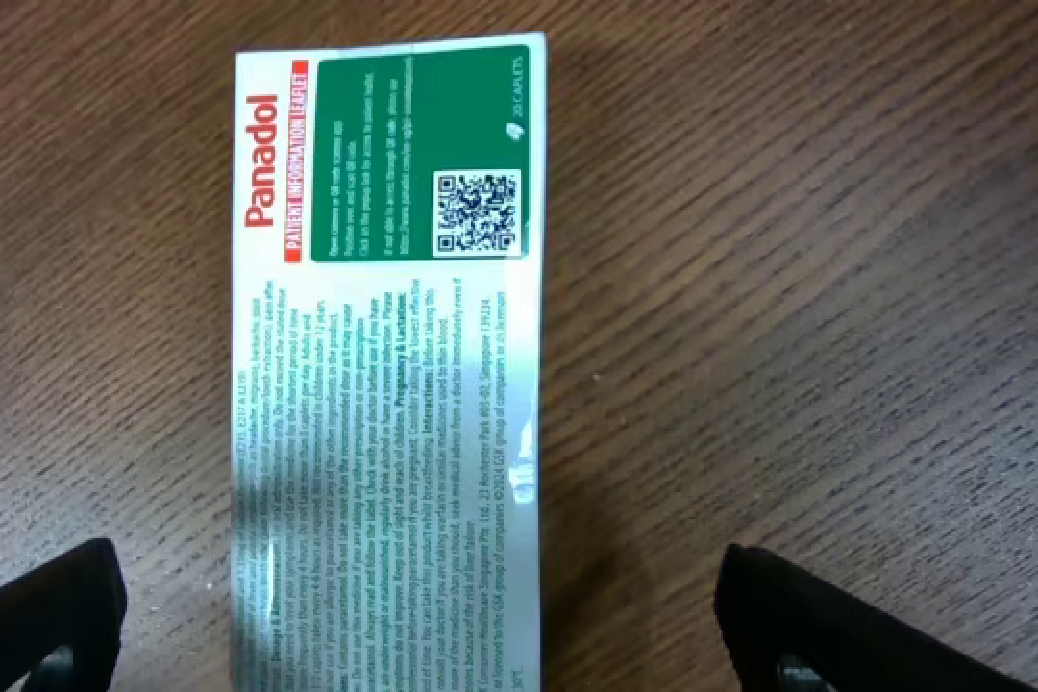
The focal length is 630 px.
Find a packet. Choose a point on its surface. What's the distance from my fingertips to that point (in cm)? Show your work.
Where the fingertips would meet: pixel (434, 572), depth ≈ 9.5 cm
Packet: pixel (389, 133), depth ≈ 9.9 cm
Ahead = object depth − fingertip depth = 9.9 − 9.5 = 0.4 cm
Right of the fingertips ≈ -0.7 cm
Down from the fingertips ≈ -6.8 cm
Total distance = √(ahead² + right² + down²) = √(0.4² + (-0.7)² + (-6.8)²) = 6.8 cm
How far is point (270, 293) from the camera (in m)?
0.100
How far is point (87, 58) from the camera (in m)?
0.134
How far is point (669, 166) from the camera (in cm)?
12.0
